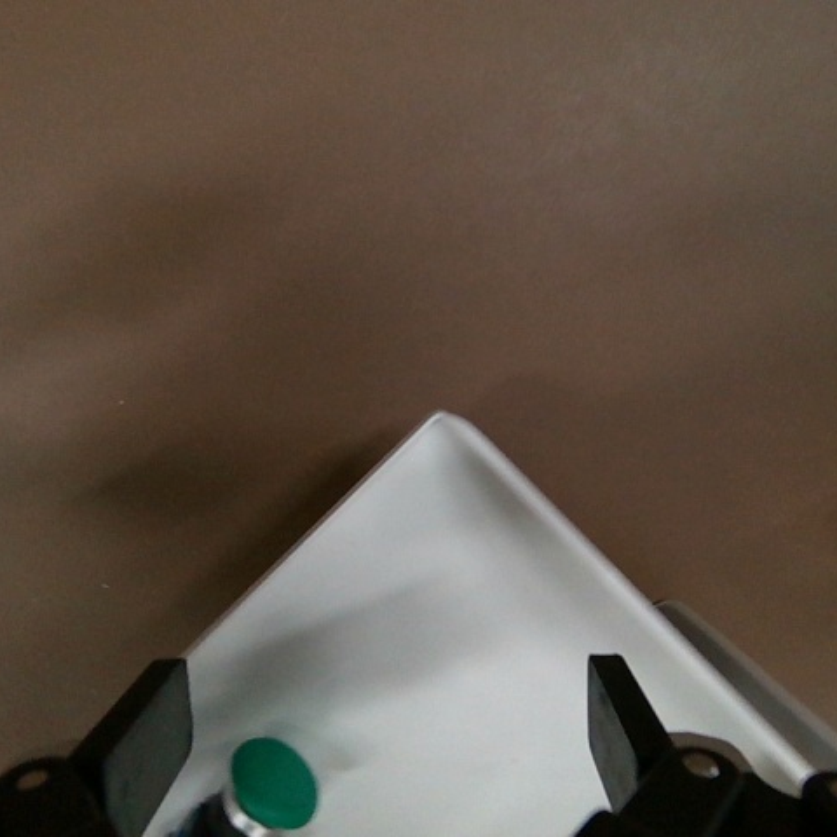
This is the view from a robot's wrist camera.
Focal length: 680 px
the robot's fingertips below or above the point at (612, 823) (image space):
above
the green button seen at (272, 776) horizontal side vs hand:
left
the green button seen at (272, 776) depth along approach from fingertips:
10.7cm
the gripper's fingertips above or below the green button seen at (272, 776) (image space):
above
